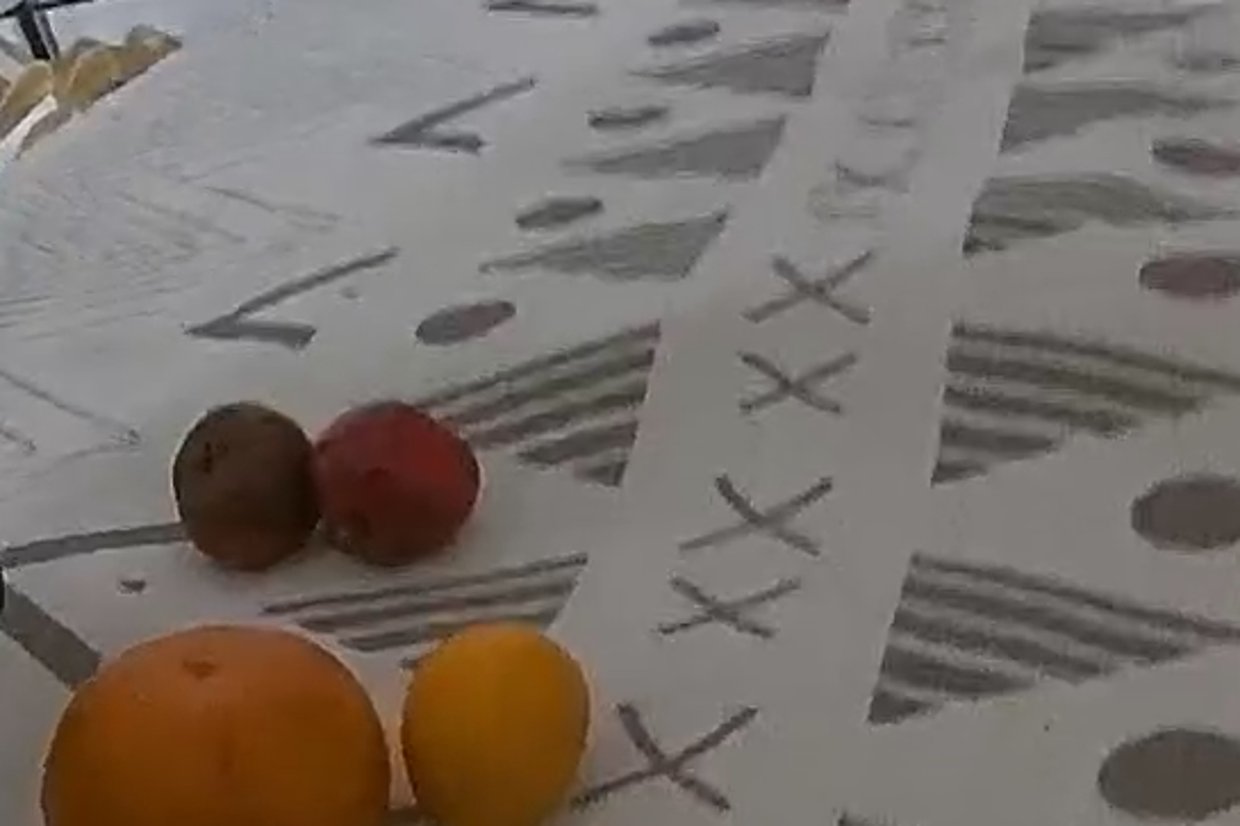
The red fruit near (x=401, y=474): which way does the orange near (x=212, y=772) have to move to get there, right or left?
right
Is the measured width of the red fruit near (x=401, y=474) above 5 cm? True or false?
false
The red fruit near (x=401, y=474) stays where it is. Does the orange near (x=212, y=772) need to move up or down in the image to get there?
up
